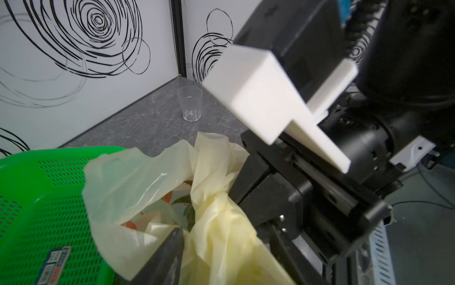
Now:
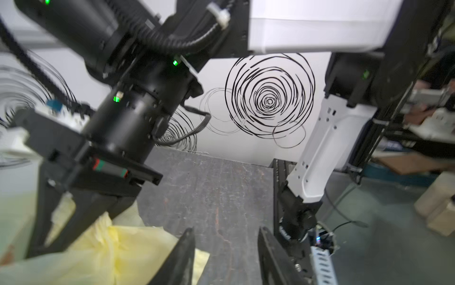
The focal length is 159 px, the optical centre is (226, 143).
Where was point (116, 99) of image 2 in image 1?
moved
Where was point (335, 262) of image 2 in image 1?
[389, 233]
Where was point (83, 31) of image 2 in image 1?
moved
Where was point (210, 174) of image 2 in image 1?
hidden
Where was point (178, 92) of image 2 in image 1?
moved
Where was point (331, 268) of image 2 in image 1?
[385, 239]
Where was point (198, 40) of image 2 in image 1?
moved
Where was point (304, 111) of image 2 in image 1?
hidden
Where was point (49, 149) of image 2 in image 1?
moved
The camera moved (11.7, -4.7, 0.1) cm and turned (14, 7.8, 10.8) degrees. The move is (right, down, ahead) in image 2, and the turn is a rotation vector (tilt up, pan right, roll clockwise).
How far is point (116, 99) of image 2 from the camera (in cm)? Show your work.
In image 1: it moved, so can't triangulate
Depth ~ 13.8 cm
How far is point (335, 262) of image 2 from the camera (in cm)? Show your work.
In image 1: (389, 233)
Lens distortion: small, but non-square pixels can throw off triangulation
Depth ~ 37.7 cm
